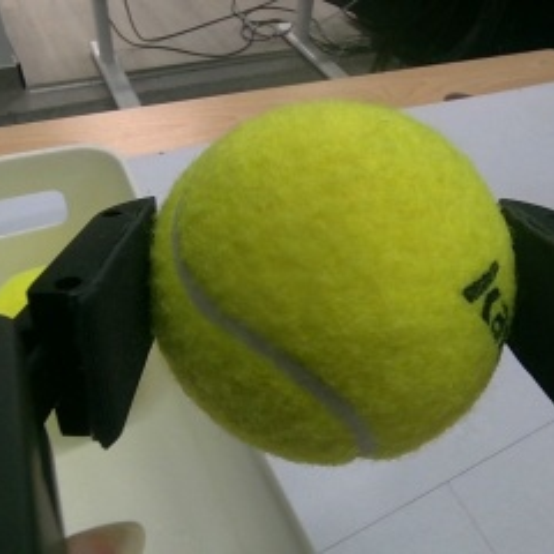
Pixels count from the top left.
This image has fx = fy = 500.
* **true width of the yellow-green tennis ball @ 331,275:** 5 centimetres
